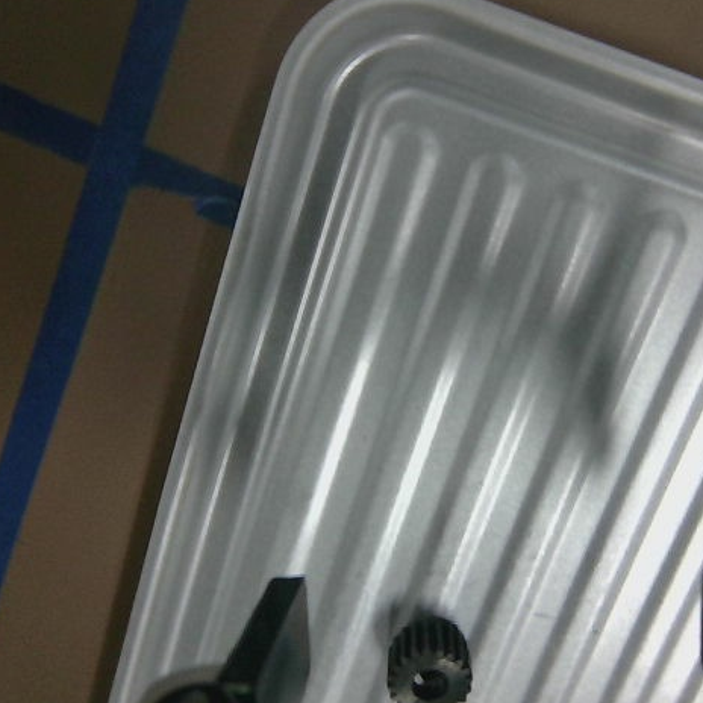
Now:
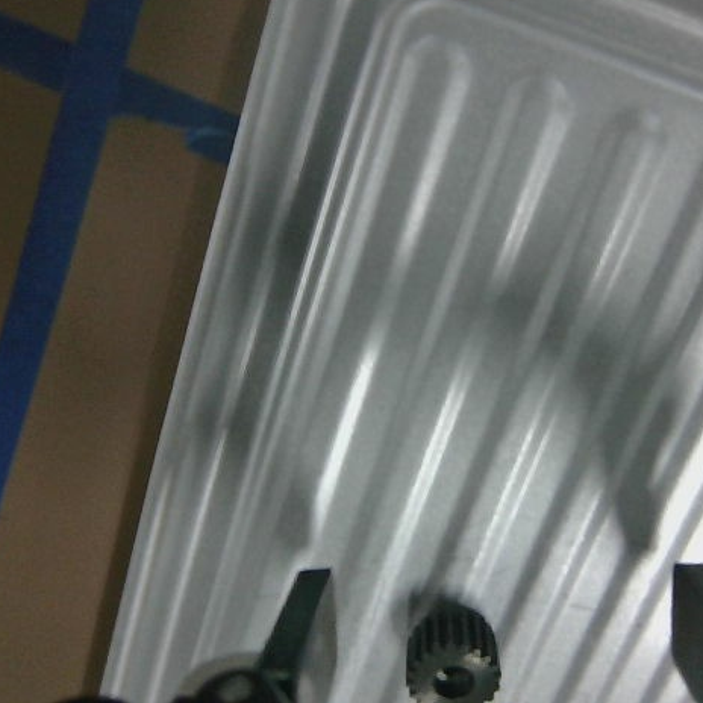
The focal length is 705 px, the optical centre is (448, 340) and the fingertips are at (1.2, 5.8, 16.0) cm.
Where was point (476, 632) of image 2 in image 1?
[450, 638]
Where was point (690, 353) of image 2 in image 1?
[632, 385]
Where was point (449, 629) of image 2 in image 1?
[425, 636]
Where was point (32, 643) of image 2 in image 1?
[46, 654]
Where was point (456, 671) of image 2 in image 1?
[432, 675]
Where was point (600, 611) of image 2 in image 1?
[561, 619]
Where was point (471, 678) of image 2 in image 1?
[446, 681]
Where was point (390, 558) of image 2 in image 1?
[372, 573]
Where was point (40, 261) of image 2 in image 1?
[64, 310]
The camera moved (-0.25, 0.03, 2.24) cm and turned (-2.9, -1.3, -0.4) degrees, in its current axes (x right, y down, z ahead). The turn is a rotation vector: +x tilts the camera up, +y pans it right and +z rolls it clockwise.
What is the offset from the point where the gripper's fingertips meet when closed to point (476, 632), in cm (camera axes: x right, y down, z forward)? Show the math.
Match in image 1: (450, 638)
Lens distortion: small
Corrected for the turn = (450, 638) rotated by (2.9, 1.3, 0.4) degrees = (464, 597)
Parallax in y = 597 - 632 = -35 px
Pixels from centre = 597 - 340 = 257 px
Depth = (focal length × move down - pixels from centre × move ahead) / parallax = (705 × 0.03 - 257 × 2.24) / (-35) = (21.15 - 575.68) / (-35) = -554.53 / (-35) = 15.8 cm
Right of the camera = (x - centre x) × depth / focal length = (476 - 448) × 15.8 / 705 = 0.6 cm
Down from the camera = (y - centre y) × depth / focal length = (632 - 340) × 15.8 / 705 = 6.5 cm
From the fingertips = (right, down, depth) - fingertips = (0.6, 6.5, 15.8) - (1.2, 5.8, 16.0) = (-0.6, 0.7, -0.2) cm
Between the fingers? yes
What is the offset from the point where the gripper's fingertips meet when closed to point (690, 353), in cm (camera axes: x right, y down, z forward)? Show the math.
Match in image 1: (632, 385)
Lens distortion: small
Corrected for the turn = (632, 385) rotated by (2.9, 1.3, 0.4) degrees = (649, 351)
Parallax in x = 649 - 690 = -41 px
Pixels from centre = 649 - 448 = 201 px
Depth = (focal length × move right - pixels from centre × move ahead) / parallax = (705 × (-0.25) - 201 × 2.24) / (-41) = (-176.25 - 450.24) / (-41) = -626.49 / (-41) = 15.3 cm
Right of the camera = (x - centre x) × depth / focal length = (690 - 448) × 15.3 / 705 = 5.3 cm
Down from the camera = (y - centre y) × depth / focal length = (353 - 340) × 15.3 / 705 = 0.3 cm
From the fingertips = (right, down, depth) - fingertips = (5.3, 0.3, 15.3) - (1.2, 5.8, 16.0) = (4.1, -5.5, -0.7) cm
Between the fingers? no
